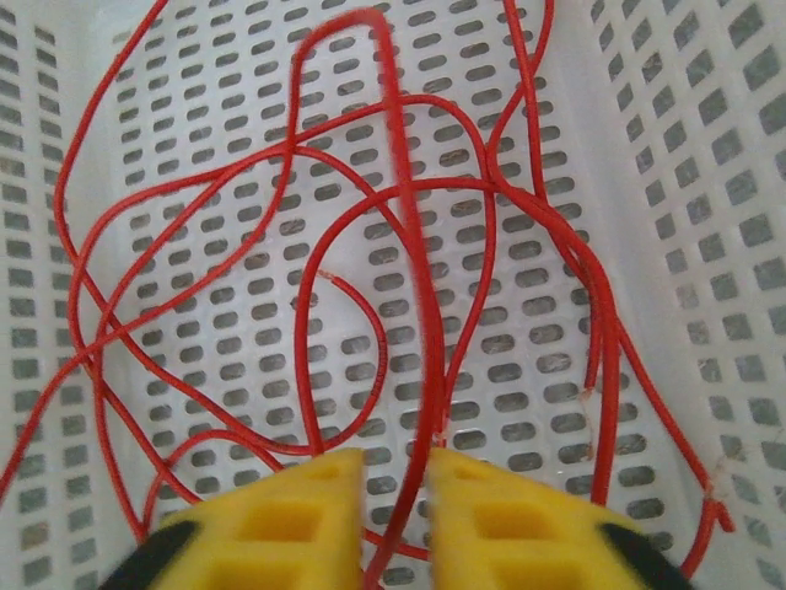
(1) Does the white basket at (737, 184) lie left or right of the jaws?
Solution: right
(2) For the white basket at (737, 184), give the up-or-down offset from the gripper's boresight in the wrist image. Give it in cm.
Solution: up by 4.7 cm
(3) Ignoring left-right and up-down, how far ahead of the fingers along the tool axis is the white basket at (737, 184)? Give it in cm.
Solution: 4.0 cm
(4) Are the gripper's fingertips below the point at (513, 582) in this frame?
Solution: no
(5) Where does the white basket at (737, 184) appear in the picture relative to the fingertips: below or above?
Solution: above
